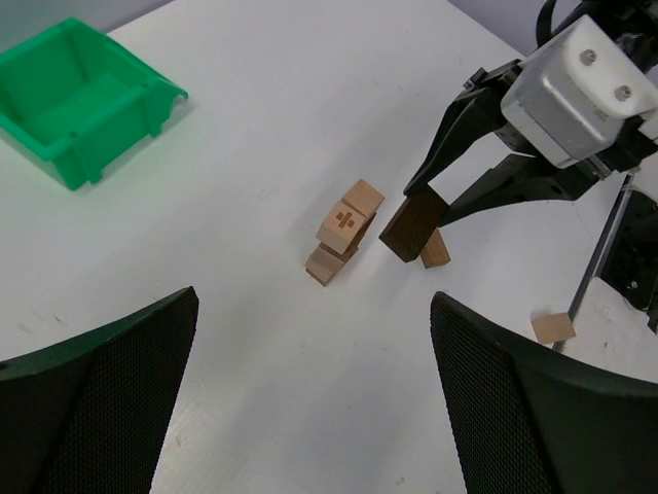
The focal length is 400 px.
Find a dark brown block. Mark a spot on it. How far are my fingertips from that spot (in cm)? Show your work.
Where the fingertips would meet: at (311, 297), depth ≈ 14.9 cm
Dark brown block: at (407, 232), depth ≈ 29.9 cm
Ahead = object depth - fingertip depth = 29.9 - 14.9 = 15.0 cm
Right of the fingertips ≈ 6.5 cm
Down from the fingertips ≈ -3.1 cm
Straight-line distance = √(ahead² + right² + down²) = √(15.0² + 6.5² + (-3.1)²) = 16.6 cm
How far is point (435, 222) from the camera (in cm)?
30.8
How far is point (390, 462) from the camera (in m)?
0.392
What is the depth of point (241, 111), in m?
0.524
